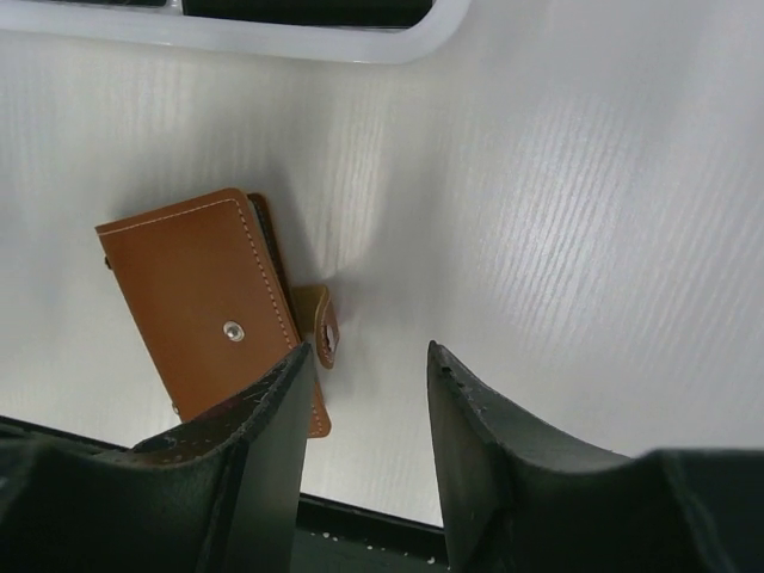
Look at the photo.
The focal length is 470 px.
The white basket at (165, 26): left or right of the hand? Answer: My answer: left.
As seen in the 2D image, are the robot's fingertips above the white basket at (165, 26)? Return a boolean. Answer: False.
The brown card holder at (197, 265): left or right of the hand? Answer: My answer: left.
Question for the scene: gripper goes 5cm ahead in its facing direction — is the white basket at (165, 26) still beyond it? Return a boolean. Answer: true
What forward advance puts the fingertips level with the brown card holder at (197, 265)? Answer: Around 4.0cm forward.
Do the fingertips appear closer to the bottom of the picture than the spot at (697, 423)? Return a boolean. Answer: False.
